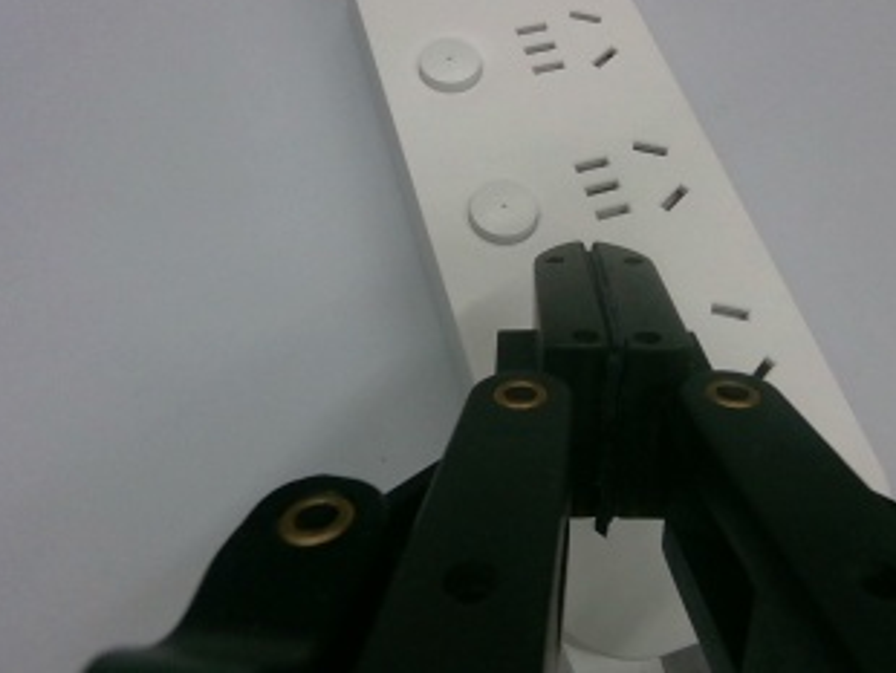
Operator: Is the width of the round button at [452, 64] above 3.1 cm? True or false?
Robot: false
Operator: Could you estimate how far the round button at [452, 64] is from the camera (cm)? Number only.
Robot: 14.8
